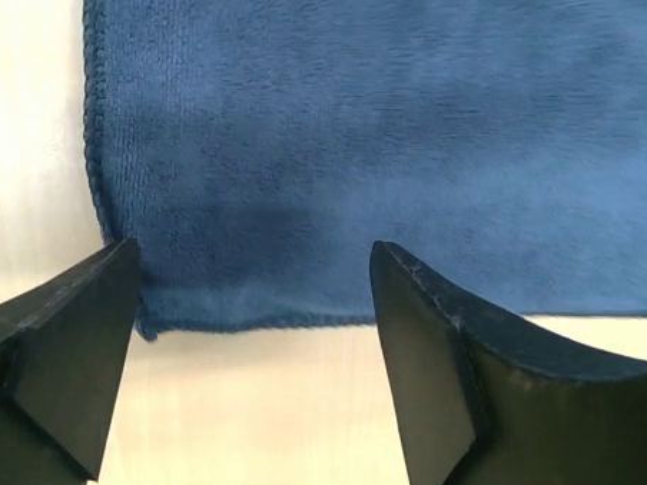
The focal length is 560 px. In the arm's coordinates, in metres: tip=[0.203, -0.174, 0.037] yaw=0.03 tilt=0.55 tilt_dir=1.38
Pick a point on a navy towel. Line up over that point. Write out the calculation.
Navy towel: at (448, 47)
Where the gripper would land: (247, 218)
Gap right in the picture ≈ 0.058 m
Gap up in the picture ≈ 0.049 m
Picture right, in the arm's axes = (cos(yaw), sin(yaw)) = (cos(0.03), sin(0.03)) = (1.000, 0.030)
Picture up, in the arm's axes = (-sin(yaw), cos(yaw)) = (-0.030, 1.000)
Move = gap right × picture right + gap up × picture up = 0.058 × (1.000, 0.030) + 0.049 × (-0.030, 1.000) = (0.057, 0.051) m
New position = tip + move = (0.203, -0.174) + (0.057, 0.051) = (0.260, -0.123) m
Length of the move = √(0.057² + 0.051²) = 0.076 m
Lined up before moving (within 0.02 m)? 0.076 ≥ 0.02, so no
